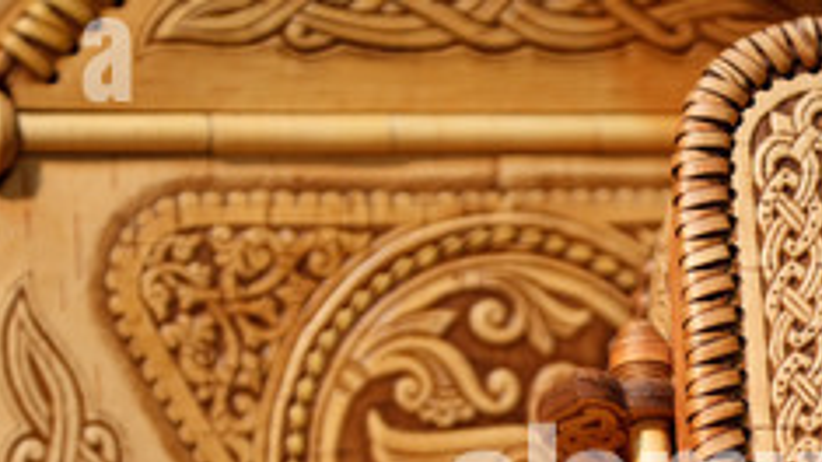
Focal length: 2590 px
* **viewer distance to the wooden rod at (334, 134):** 64.1 cm.
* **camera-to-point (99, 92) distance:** 63.1 cm.
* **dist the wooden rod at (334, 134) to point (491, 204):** 4.3 cm.
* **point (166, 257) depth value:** 63.6 cm.
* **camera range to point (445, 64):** 64.9 cm.
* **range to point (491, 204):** 65.1 cm.
